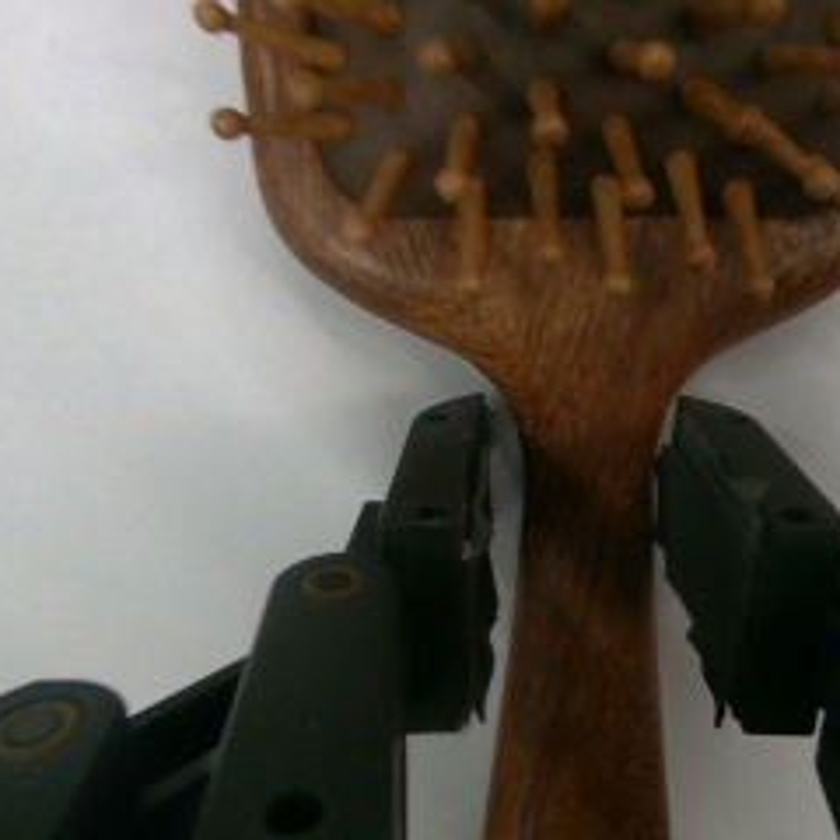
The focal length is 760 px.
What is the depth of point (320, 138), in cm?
7.1
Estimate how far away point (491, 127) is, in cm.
6.9
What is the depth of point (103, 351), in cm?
10.5
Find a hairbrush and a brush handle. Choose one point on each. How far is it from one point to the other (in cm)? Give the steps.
Hairbrush: at (582, 180), depth ≈ 7.2 cm
Brush handle: at (579, 754), depth ≈ 8.9 cm
Gap in the image plane ≈ 6.2 cm
Depth gap = 8.9 − 7.2 = 1.7 cm
Straight-line distance = √(gap in the image plane² + depth gap²) = √(6.2² + 1.7²) = 6.4 cm
